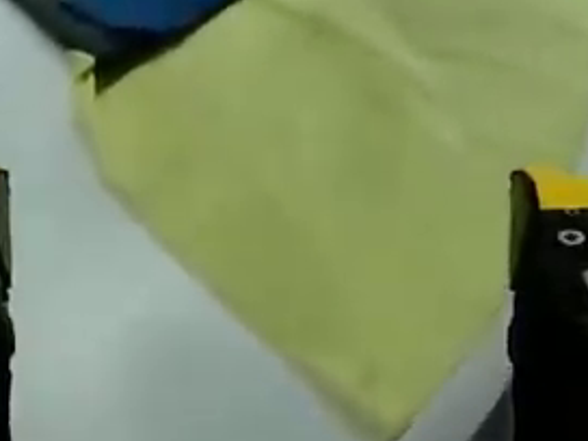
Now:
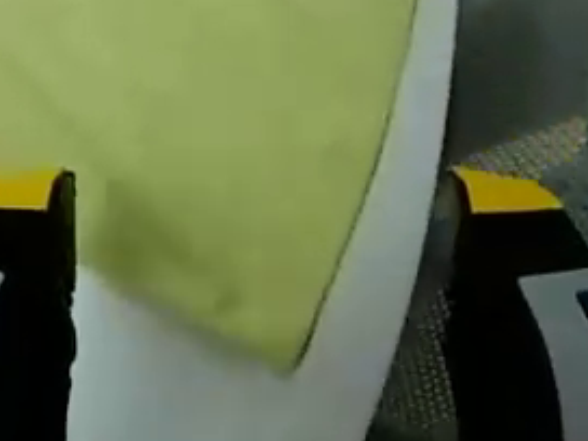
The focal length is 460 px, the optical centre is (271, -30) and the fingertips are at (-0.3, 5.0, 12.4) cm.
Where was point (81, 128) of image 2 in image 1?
[292, 232]
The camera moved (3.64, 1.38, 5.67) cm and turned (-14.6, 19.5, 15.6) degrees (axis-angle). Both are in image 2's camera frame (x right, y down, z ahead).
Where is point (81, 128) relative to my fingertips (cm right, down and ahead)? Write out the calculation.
In image 1: (292, 232)
Lens distortion: too large to triangulate
Estimated depth ≈ 14.6 cm
Right of the camera ≈ -6.7 cm
Down from the camera ≈ 5.6 cm
From the fingertips = (right, down, depth) − fingertips = (-6.7, 5.6, 14.6) − (-0.3, 5.0, 12.4) = (-6.4, 0.6, 2.2) cm
Between the fingers? no
